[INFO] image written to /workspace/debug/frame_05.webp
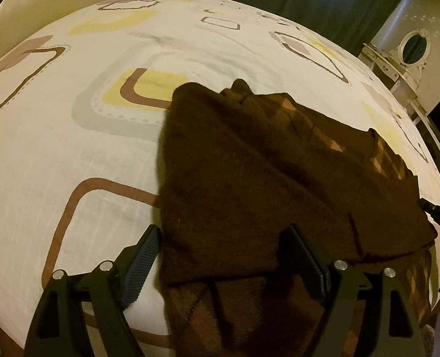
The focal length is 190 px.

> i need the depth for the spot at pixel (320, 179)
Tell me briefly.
It's 127 mm away.
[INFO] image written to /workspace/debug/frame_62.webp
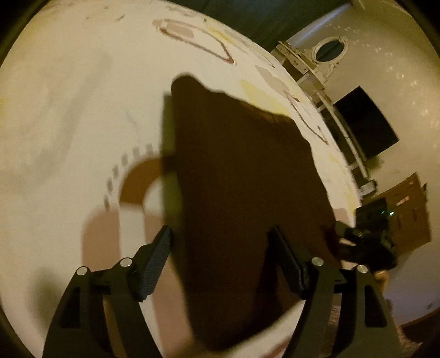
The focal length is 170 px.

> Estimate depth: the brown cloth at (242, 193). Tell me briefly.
Approximately 135 mm.
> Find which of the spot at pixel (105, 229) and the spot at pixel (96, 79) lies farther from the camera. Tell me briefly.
Looks like the spot at pixel (96, 79).
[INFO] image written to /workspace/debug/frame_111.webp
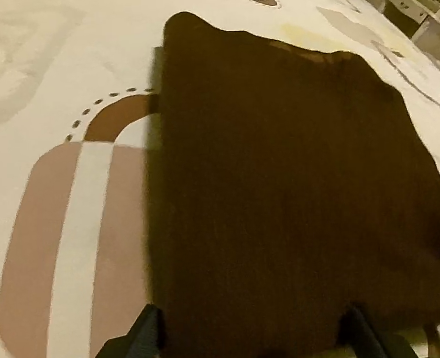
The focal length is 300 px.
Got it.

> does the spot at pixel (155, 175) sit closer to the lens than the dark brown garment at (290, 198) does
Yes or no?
no
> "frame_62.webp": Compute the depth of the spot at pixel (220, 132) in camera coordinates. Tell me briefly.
Around 155 mm.
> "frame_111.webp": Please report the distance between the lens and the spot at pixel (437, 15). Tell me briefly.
Its depth is about 1648 mm.
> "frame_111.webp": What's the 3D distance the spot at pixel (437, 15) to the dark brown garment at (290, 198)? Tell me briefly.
approx 2697 mm
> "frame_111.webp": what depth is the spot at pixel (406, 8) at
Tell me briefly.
I'd estimate 1735 mm.
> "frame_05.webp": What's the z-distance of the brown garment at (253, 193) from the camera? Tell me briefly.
Its depth is about 112 mm.
